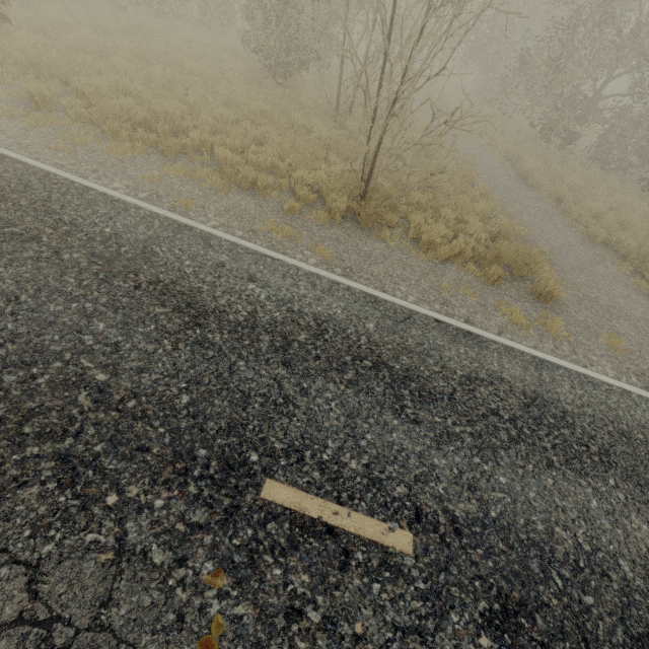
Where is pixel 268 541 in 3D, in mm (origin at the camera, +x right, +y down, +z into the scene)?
(-486, 1870, 2803)

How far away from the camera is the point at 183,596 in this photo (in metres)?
2.45

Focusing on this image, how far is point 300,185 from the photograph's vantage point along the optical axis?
745 cm

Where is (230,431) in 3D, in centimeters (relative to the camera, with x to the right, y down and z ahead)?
(-97, 110, 335)

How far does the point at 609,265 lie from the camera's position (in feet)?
33.4

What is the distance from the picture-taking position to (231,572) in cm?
261

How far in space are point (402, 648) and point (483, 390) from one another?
123 inches

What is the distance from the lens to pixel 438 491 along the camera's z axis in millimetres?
3473

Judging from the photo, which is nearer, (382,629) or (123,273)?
(382,629)

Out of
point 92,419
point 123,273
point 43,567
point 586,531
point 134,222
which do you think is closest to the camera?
point 43,567

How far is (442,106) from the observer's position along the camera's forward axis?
2084cm

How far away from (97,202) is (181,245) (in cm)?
171

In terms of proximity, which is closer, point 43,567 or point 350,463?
point 43,567

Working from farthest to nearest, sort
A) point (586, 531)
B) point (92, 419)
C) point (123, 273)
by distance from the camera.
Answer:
point (123, 273)
point (586, 531)
point (92, 419)

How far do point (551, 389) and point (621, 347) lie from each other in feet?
10.6

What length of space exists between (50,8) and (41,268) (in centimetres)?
1458

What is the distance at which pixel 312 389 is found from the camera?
3934 mm

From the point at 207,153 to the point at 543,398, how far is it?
28.8ft

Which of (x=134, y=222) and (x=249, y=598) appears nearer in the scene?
(x=249, y=598)

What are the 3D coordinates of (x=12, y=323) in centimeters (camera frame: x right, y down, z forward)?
(-340, -1, 354)

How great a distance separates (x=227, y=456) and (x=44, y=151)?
722cm

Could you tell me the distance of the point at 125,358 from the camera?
3.60m

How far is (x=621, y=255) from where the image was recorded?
1103 cm
